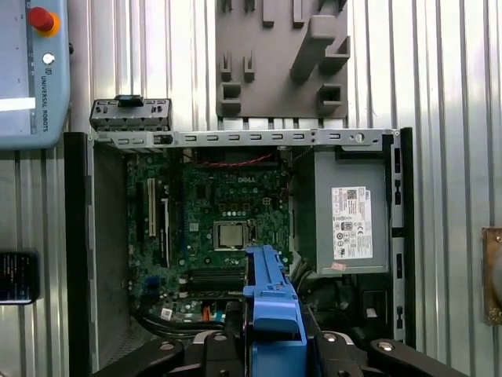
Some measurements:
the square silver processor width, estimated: 2 inches
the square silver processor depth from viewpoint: 18 inches
